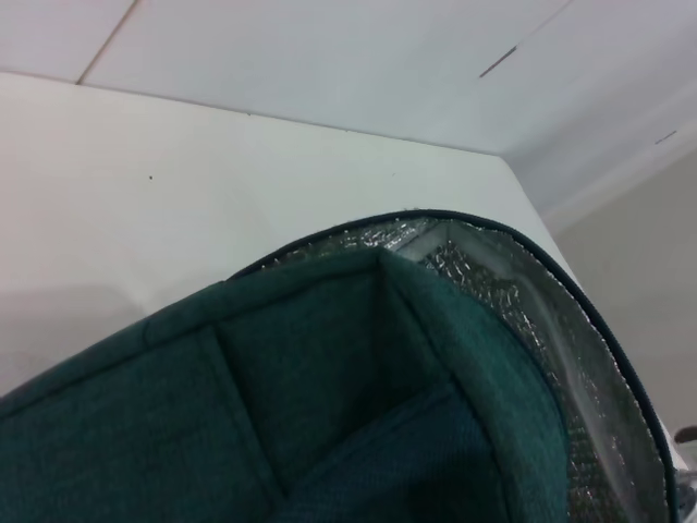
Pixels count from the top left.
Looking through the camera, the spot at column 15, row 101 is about 37 cm away.
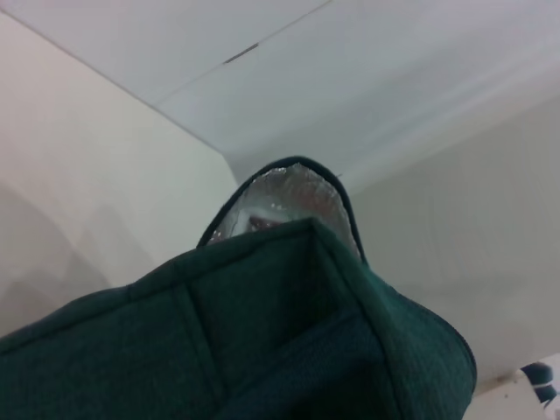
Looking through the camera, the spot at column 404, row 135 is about 118 cm away.
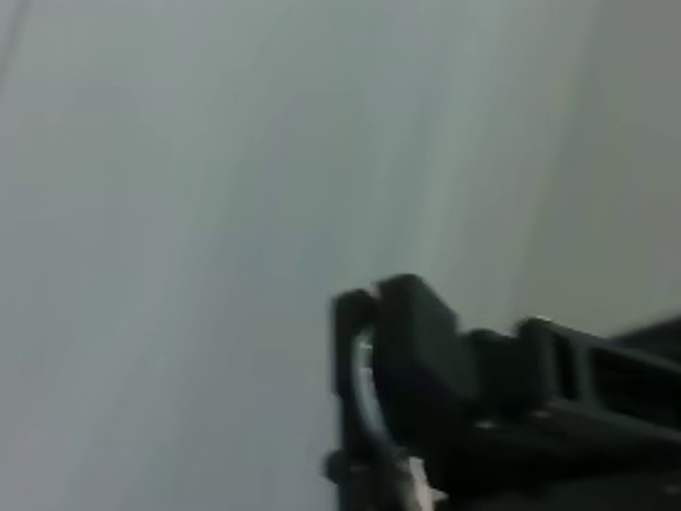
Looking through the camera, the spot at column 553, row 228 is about 159 cm away.
